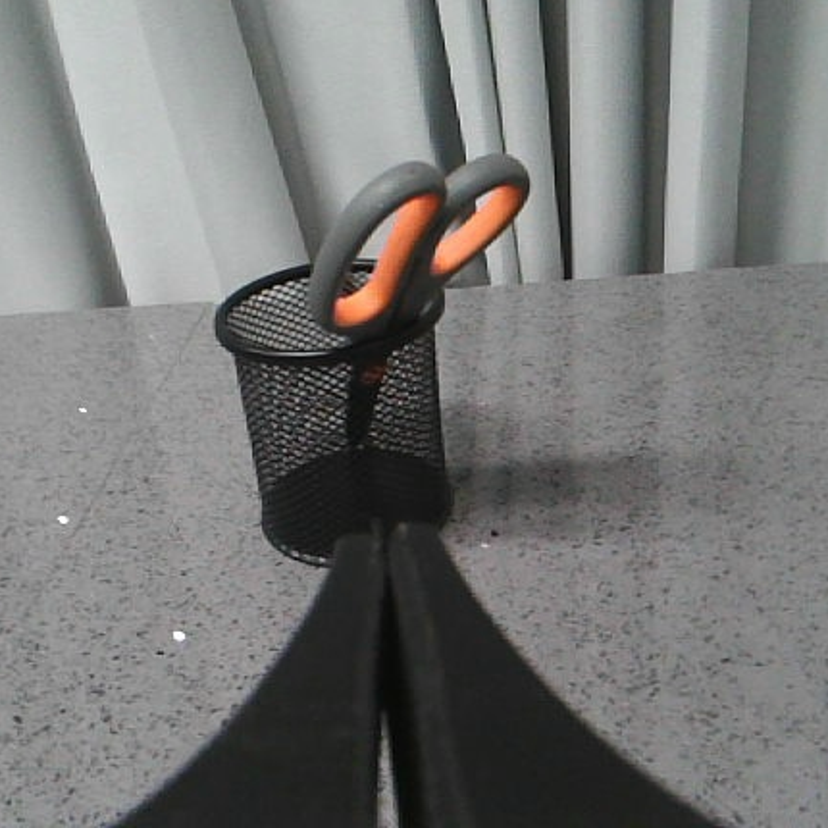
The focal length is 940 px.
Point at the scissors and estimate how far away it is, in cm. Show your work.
Position in the image: (424, 255)
Endpoints: (321, 324), (485, 156)
Size in the image = sqrt((485 - 321)^2 + (324 - 156)^2) = 235 px
True size ≈ 7.5 cm
Depth = focal length * true size / size in the image = 940 * 7.5 / 235 = 30.0 cm
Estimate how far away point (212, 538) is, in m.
0.395
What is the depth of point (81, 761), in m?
0.298
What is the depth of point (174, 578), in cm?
37.3
